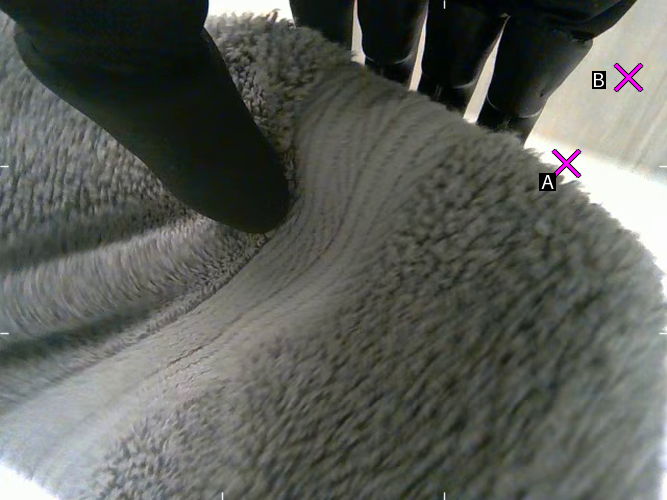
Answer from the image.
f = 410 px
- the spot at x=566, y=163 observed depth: 52.2 centimeters.
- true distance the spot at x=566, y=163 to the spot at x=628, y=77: 12.7 centimeters.
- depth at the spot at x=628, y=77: 50.8 centimeters.
